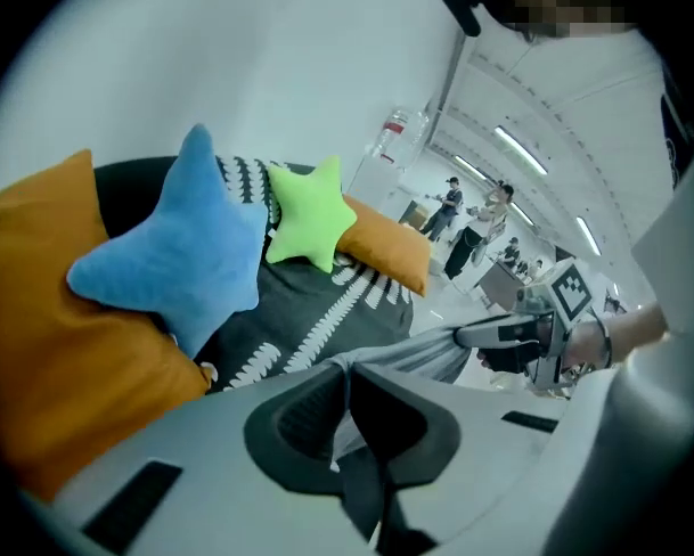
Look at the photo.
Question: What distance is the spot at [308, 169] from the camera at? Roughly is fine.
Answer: 62 centimetres

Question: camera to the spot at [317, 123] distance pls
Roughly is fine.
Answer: 54 centimetres

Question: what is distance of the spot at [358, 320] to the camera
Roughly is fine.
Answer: 48 centimetres

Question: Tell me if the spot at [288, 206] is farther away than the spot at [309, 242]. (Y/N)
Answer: N

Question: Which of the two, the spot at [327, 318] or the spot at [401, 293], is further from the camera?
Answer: the spot at [401, 293]

